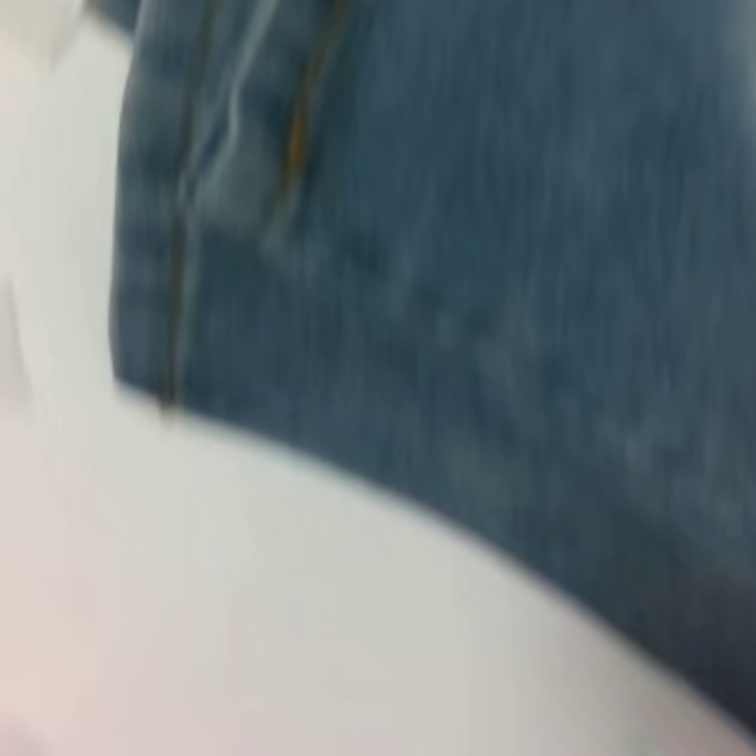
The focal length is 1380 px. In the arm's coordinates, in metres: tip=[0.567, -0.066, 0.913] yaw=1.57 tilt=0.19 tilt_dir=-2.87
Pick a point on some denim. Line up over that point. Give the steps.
Denim: pixel (623, 122)
Going straight down, the gripper lands at: (449, 194)
Gap right in the picture ≈ 0.035 m
Gap up in the picture ≈ 0.015 m
Picture right, in the arm's axes = (cos(yaw), sin(yaw)) = (cos(1.57), sin(1.57)) = (0.001, 1.000)
Picture up, in the arm's axes = (-sin(yaw), cos(yaw)) = (-1.000, 0.001)
Move = gap right × picture right + gap up × picture up = 0.035 × (0.001, 1.000) + 0.015 × (-1.000, 0.001) = (-0.015, 0.035) m
New position = tip + move = (0.567, -0.066) + (-0.015, 0.035) = (0.552, -0.031) m
Length of the move = √((-0.015)² + 0.035²) = 0.038 m
Already lined up (within 0.02 m)? 0.038 ≥ 0.02, so no
